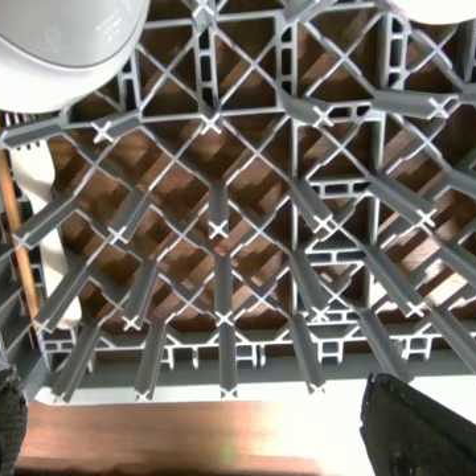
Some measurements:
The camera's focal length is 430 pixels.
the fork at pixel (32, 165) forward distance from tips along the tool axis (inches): 7.9
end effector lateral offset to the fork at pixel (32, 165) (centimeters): 10.7 left
